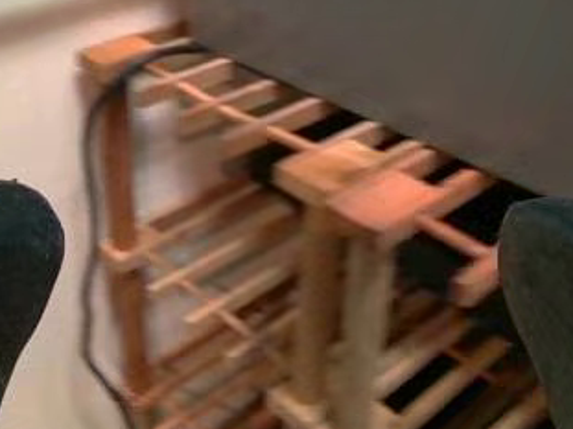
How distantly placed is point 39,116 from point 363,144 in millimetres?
233

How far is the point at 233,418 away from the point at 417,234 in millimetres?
418

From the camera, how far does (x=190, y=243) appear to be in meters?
0.652

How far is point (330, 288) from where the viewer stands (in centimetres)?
46.2

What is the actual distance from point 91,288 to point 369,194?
1.090 ft

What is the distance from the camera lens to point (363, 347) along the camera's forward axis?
1.472ft

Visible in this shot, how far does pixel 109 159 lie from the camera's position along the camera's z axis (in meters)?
0.560

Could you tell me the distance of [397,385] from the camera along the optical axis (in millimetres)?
482

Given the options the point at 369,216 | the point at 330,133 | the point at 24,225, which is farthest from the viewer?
the point at 330,133

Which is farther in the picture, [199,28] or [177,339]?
[177,339]

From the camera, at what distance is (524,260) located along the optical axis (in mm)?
96

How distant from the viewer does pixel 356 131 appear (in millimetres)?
446

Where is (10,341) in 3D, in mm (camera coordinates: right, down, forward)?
(-32, 15, 85)

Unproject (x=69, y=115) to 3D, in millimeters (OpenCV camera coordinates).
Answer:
(-161, -72, 531)

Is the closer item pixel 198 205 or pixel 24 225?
pixel 24 225

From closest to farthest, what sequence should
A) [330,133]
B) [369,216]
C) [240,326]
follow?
[369,216] → [330,133] → [240,326]

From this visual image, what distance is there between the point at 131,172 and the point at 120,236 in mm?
60

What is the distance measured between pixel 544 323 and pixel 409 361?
15.87 inches

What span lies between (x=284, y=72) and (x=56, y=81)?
0.534 ft

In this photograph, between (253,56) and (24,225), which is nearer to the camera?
(24,225)

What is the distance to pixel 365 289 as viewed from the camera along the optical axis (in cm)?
41.9

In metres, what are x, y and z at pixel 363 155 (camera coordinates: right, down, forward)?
(0.042, -0.033, 0.422)

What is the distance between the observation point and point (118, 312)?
66.5 centimetres
